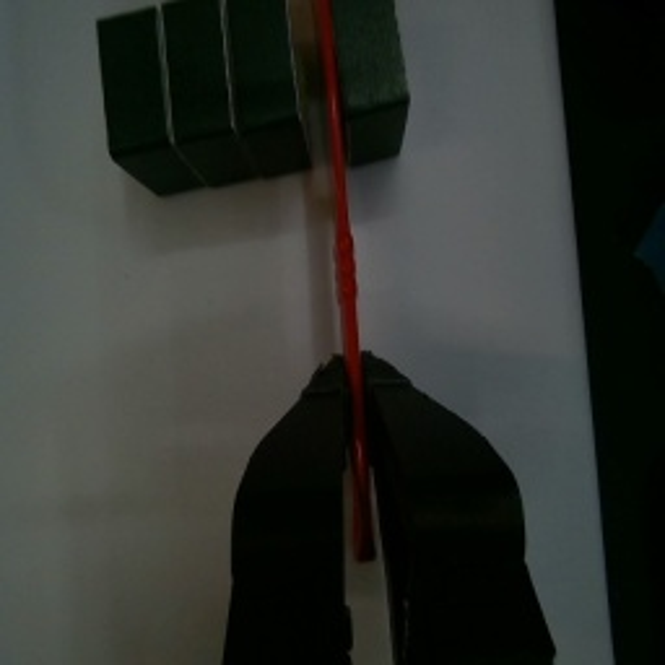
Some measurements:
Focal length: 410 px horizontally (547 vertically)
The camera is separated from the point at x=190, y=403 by 166 mm.
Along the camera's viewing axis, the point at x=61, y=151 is 171 mm out.
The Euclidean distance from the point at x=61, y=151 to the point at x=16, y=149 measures 20 mm.
